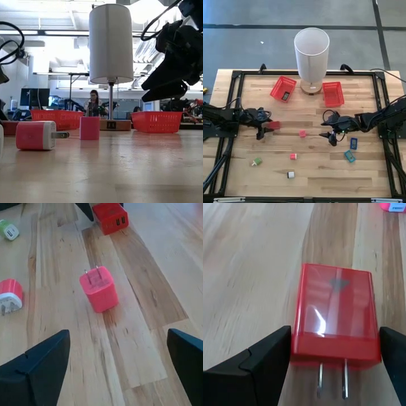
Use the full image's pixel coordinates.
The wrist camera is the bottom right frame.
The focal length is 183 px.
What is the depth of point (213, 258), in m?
0.135
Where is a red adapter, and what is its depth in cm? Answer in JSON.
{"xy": [335, 318], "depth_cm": 9.7}
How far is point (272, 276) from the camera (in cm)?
13.5
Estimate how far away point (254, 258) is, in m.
0.140
